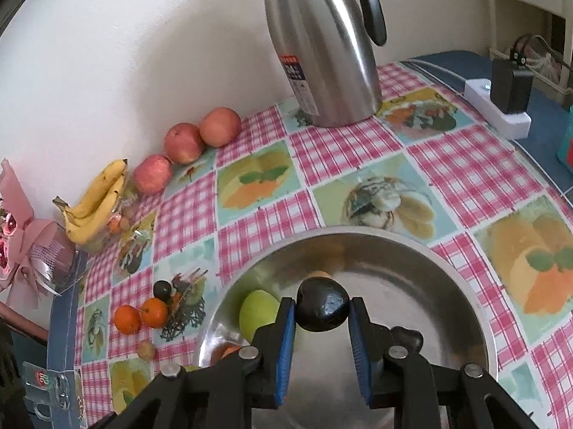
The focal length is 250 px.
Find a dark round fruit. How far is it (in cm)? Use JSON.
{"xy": [322, 305], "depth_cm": 11.2}
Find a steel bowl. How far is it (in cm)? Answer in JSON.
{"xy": [453, 283], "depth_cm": 15.8}
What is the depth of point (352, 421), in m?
0.158
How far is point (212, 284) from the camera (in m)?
0.260
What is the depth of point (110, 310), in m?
0.299
